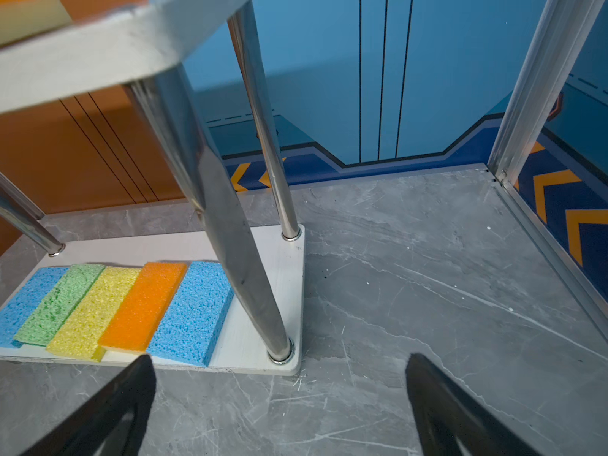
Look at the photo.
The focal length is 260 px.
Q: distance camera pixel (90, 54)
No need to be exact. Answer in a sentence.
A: Looking through the camera, pixel (90, 54) is about 7 centimetres away.
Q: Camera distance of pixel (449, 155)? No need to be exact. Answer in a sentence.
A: The depth of pixel (449, 155) is 56 centimetres.
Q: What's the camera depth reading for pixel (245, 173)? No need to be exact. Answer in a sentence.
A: From where the picture was taken, pixel (245, 173) is about 59 centimetres away.
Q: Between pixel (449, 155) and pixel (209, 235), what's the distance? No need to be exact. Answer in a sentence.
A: The real-world distance between pixel (449, 155) and pixel (209, 235) is approximately 57 centimetres.
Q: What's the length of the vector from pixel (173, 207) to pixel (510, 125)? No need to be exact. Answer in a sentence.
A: The distance of pixel (173, 207) from pixel (510, 125) is about 70 centimetres.
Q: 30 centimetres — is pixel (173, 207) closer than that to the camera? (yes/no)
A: No
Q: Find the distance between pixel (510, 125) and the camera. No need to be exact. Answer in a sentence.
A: The depth of pixel (510, 125) is 49 centimetres.
